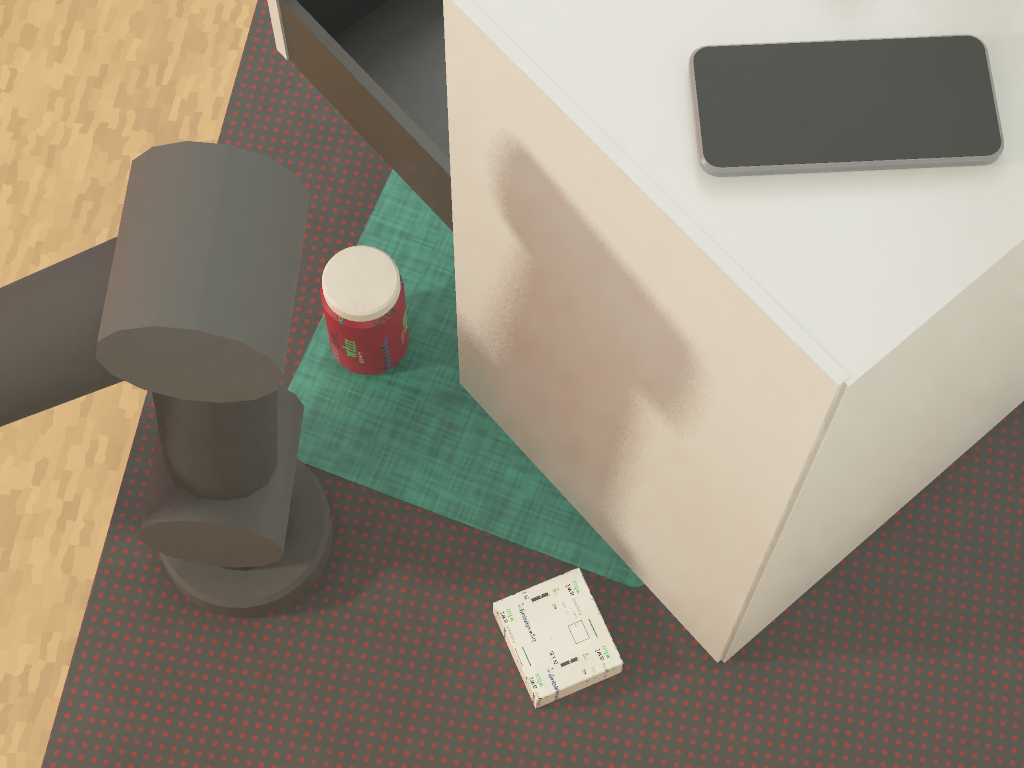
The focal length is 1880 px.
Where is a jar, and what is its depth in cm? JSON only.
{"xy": [365, 310], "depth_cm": 140.8}
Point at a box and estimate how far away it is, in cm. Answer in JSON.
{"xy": [557, 637], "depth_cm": 140.4}
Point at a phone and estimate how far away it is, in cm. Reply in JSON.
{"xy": [844, 105], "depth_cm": 97.6}
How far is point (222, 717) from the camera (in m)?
1.41
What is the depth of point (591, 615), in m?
1.41
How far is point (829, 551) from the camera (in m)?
1.36
